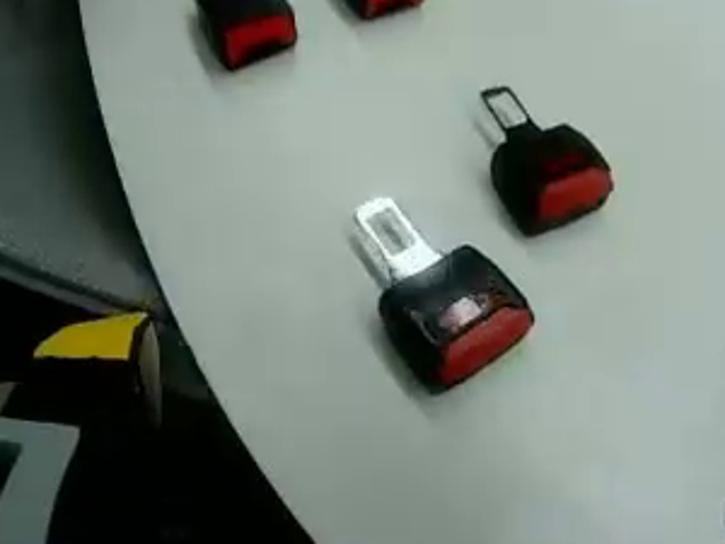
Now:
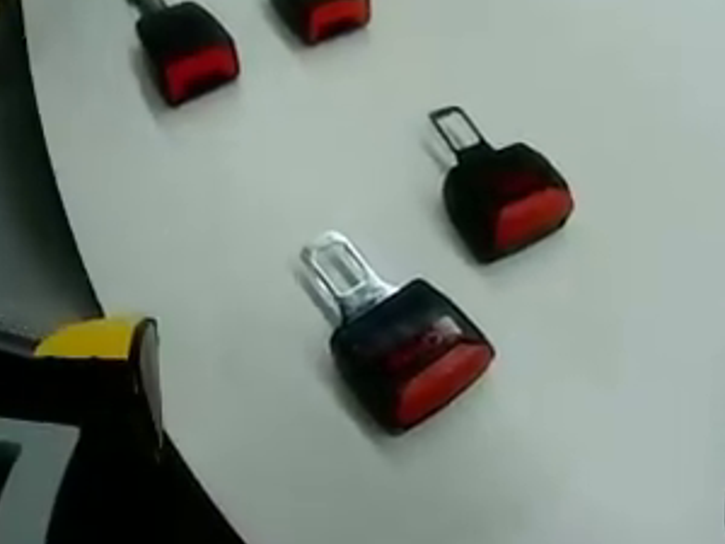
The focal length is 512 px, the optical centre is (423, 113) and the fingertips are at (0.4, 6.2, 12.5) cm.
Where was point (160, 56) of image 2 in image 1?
[219, 22]
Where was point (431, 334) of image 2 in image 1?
[477, 297]
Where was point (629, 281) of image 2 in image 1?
[665, 263]
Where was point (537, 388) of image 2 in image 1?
[575, 357]
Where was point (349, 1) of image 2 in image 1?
out of view
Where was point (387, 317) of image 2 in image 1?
[434, 281]
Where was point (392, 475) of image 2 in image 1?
[430, 435]
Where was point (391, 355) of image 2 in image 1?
[438, 316]
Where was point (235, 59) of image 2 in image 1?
[294, 28]
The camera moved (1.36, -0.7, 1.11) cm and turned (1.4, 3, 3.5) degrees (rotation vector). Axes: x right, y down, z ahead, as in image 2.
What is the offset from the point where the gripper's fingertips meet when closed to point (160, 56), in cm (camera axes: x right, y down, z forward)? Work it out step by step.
Same point in image 1: (219, 22)
Lens distortion: too large to triangulate
Depth ≈ 26.4 cm
Right of the camera ≈ -15.0 cm
Down from the camera ≈ -3.2 cm
Offset = (right, down, depth) − fingertips = (-15.0, -3.2, 26.4) − (0.4, 6.2, 12.5) = (-15.4, -9.4, 13.9) cm
Between the fingers? no
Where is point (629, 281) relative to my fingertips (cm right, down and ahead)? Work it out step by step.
Same point in image 1: (665, 263)
Lens distortion: significant, but it mostly cancels in the depth
Corrected for the turn = (665, 263) rotated by (-1.4, -3, -3.5) degrees = (643, 259)
Shift in y = 259 − 281 = -22 px
Pixels from centre = 259 − 113 = 146 px
Depth = (focal length × move down − pixels from centre × move ahead) / shift = (512 × (-0.7) − 146 × 1.11) / (-22) = (-358.4 − 162.06) / (-22) = -520.46 / (-22) = 23.7 cm
Right of the camera ≈ 10.5 cm
Down from the camera ≈ 8.6 cm
Offset = (right, down, depth) − fingertips = (10.5, 8.6, 23.7) − (0.4, 6.2, 12.5) = (10.1, 2.4, 11.2) cm
Between the fingers? no
